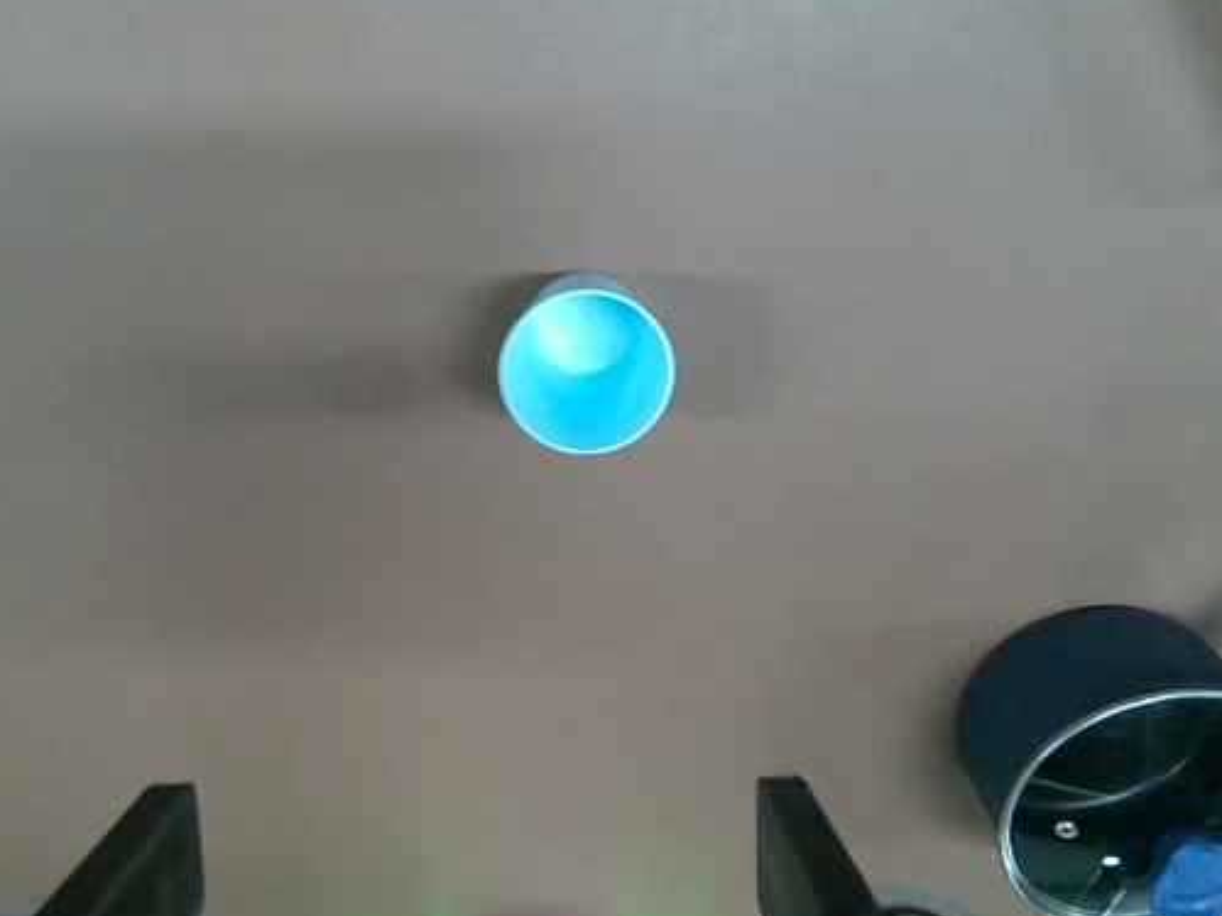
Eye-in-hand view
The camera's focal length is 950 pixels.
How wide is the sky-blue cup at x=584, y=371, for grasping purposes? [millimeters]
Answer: The real-world width of the sky-blue cup at x=584, y=371 is close to 84 millimeters.
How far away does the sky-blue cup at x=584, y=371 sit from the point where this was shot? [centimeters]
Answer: In camera coordinates, the sky-blue cup at x=584, y=371 has a depth of 49.3 centimeters.
